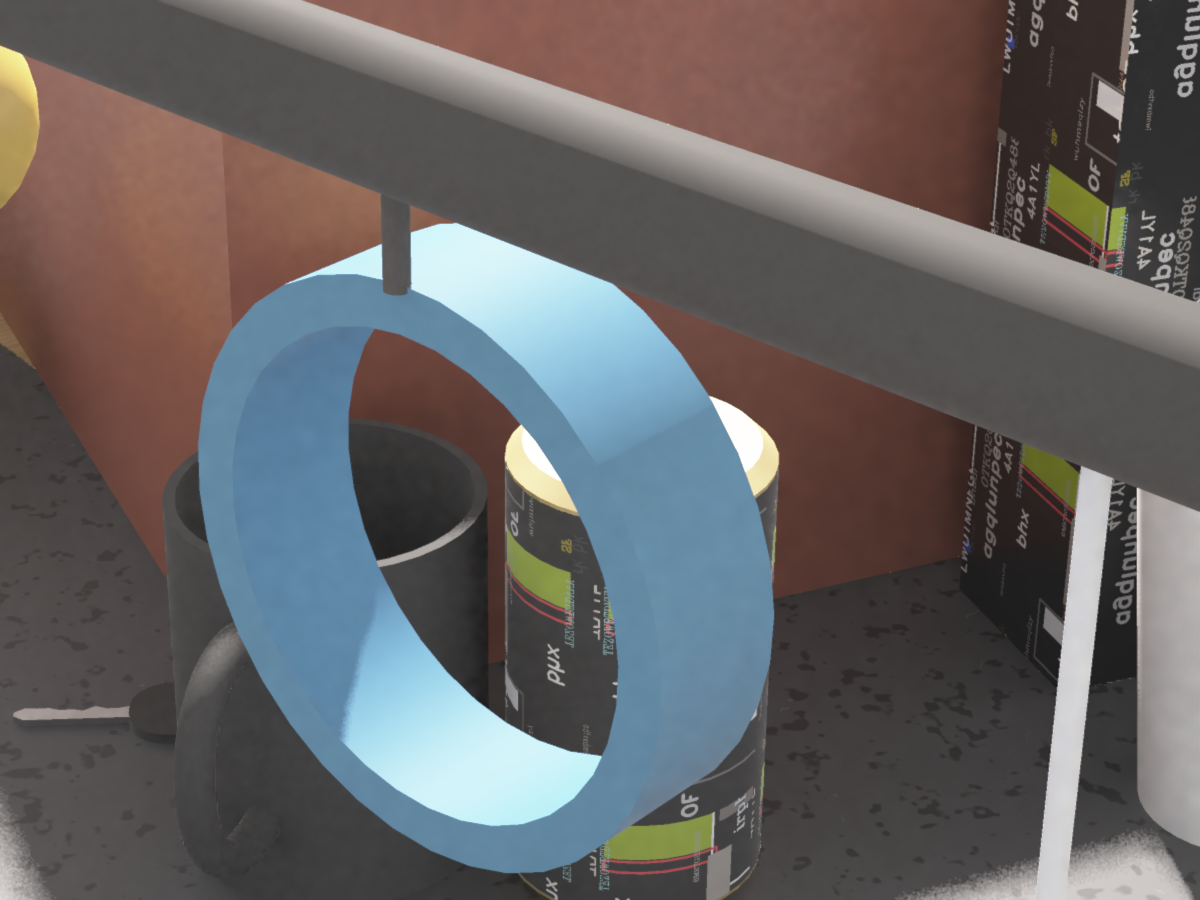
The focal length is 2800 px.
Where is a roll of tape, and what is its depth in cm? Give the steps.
Position in the image: (620, 481)
Endpoints: (312, 273), (660, 805)
Apparent size = sqrt((660 - 312)^2 + (805 - 273)^2) = 636 px
Real size: about 8.8 cm
Distance = focal length * real size / apparent size = 2800 * 8.8 / 636 = 38.7 cm
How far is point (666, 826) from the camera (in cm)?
68.8
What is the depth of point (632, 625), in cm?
36.9
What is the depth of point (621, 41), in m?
0.741
